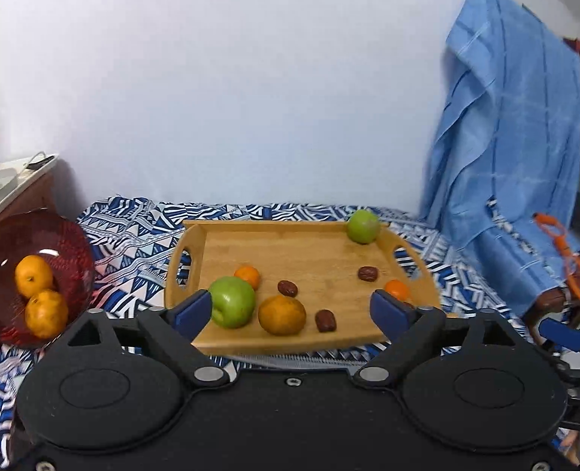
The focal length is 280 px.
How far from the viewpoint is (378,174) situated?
0.68 m

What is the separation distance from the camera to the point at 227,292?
28.7 centimetres

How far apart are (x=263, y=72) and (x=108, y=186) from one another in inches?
17.18

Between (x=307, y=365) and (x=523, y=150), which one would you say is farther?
(x=523, y=150)

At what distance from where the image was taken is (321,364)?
0.29 meters

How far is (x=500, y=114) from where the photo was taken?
51.2 centimetres

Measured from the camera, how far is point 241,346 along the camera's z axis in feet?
0.89

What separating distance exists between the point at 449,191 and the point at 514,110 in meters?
0.31

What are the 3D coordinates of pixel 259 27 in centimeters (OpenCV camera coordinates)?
(-6.1, -40.7, 44.1)

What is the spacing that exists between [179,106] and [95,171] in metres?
0.26

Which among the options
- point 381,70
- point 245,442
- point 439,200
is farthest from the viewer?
point 439,200

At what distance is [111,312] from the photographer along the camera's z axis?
31.3 centimetres

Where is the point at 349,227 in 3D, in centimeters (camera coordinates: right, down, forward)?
(10.2, -1.3, 48.2)

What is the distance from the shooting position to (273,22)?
43.8cm

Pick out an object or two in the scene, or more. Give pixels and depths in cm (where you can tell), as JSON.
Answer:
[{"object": "wooden cabinet", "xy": [26, 194]}, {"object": "blue striped cloth", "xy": [510, 168], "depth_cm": 56.8}, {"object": "blue-and-white geometric print tablecloth", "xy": [128, 228], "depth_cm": 46.2}]

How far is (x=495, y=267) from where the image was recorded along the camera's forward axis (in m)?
0.50

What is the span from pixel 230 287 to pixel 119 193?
0.47m

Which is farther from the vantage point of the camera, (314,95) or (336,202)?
(336,202)
